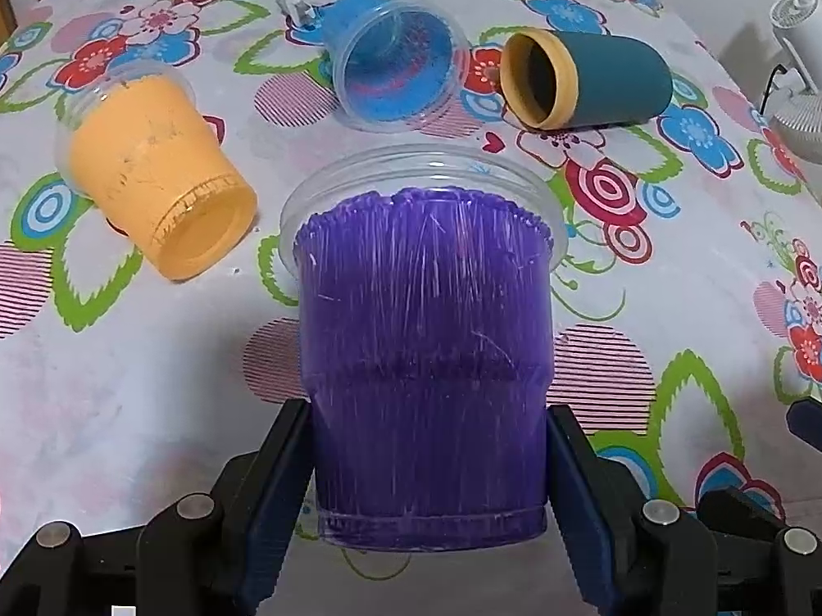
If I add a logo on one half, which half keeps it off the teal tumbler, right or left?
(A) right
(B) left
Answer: (B) left
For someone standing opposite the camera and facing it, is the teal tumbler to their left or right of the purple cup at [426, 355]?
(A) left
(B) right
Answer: (A) left
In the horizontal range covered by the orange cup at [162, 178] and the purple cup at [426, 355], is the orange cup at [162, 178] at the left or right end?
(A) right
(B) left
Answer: (B) left
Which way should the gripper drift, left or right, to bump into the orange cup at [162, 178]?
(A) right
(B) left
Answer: (B) left
